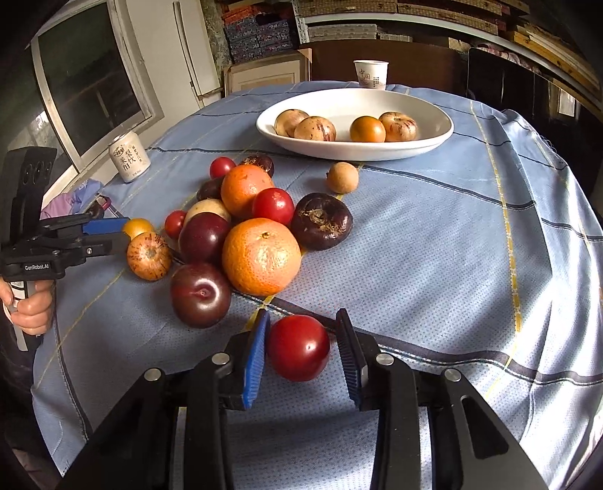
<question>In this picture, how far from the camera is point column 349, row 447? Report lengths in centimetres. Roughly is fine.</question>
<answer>8 centimetres.</answer>
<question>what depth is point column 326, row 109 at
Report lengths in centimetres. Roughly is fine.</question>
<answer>33 centimetres.</answer>
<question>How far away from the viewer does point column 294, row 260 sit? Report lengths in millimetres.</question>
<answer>132 millimetres.</answer>
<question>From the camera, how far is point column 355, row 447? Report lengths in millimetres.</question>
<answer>76 millimetres.</answer>
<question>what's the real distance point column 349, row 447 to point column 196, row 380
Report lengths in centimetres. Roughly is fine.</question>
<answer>7 centimetres.</answer>
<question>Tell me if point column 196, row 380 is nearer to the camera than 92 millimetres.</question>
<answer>Yes.</answer>
